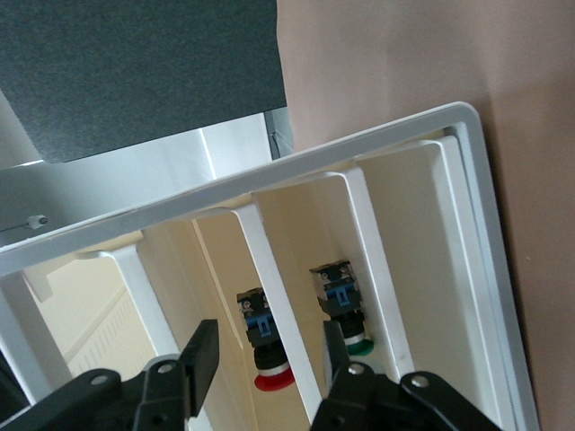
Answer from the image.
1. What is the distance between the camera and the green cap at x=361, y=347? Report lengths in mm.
282mm
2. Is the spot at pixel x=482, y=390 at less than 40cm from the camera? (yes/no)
yes
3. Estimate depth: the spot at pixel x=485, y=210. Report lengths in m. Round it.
0.22m
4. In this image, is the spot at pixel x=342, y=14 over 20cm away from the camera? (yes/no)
yes
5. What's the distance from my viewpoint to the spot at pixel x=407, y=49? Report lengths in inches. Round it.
11in
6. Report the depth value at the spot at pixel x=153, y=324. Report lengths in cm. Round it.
19cm
